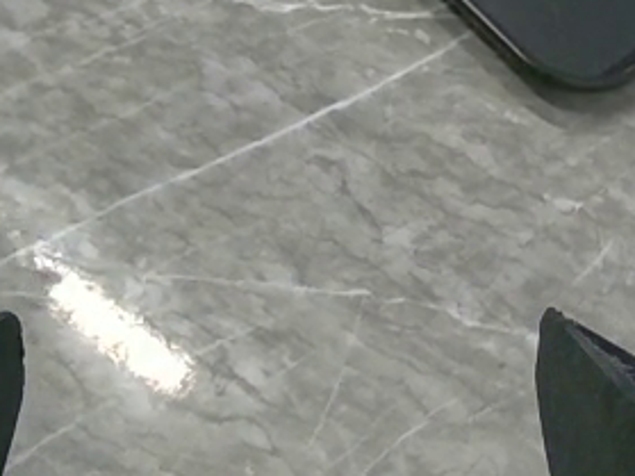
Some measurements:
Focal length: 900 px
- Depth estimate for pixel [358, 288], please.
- 37.7 cm.
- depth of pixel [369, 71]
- 42.0 cm.
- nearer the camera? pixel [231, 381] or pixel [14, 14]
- Pixel [231, 381].
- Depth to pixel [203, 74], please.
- 41.3 cm.
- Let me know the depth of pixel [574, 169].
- 40.7 cm.
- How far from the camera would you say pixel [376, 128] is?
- 40.8 cm.
